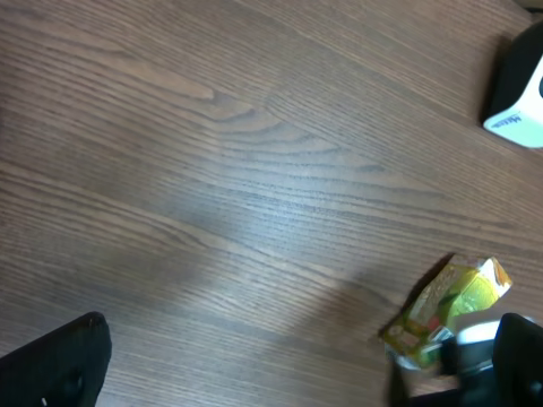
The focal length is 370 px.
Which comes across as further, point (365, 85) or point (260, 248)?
point (365, 85)

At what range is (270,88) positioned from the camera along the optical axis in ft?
1.163

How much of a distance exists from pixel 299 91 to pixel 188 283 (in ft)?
0.689

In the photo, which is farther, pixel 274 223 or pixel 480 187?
pixel 480 187

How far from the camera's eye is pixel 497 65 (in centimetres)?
41.7

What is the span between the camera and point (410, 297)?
0.384 metres

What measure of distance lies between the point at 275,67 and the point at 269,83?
17 millimetres

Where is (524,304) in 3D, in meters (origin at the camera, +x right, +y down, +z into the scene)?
(0.306, 0.123, 0.419)

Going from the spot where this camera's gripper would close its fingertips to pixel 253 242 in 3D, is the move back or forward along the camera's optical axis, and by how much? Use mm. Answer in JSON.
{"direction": "forward", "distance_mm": 253}

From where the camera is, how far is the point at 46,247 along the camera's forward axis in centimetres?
31.0

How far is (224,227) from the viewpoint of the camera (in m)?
0.342

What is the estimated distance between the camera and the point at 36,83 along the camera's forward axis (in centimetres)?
31.1

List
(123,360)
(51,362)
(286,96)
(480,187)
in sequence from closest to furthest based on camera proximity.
(51,362)
(123,360)
(286,96)
(480,187)

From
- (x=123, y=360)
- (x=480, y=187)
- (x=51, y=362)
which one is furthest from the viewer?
(x=480, y=187)

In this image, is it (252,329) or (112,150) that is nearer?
(112,150)

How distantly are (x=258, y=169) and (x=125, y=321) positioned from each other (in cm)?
17.7

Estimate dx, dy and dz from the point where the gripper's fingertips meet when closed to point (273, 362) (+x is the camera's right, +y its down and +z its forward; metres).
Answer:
(-0.004, 0.117, 0.255)

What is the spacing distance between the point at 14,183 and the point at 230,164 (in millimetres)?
172

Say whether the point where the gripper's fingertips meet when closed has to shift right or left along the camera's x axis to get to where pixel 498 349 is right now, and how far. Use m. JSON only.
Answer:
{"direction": "right", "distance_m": 0.049}

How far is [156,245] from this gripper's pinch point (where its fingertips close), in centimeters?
25.6

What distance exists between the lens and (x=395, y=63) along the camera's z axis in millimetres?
386

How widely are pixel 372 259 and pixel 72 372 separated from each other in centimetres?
32.7

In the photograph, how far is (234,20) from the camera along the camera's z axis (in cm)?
34.8

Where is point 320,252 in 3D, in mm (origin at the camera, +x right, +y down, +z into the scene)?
(49, 49, 362)

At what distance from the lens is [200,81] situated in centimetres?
34.0

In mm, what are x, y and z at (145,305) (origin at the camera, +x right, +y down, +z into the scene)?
(-109, 89, 326)

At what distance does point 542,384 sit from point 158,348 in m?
0.315
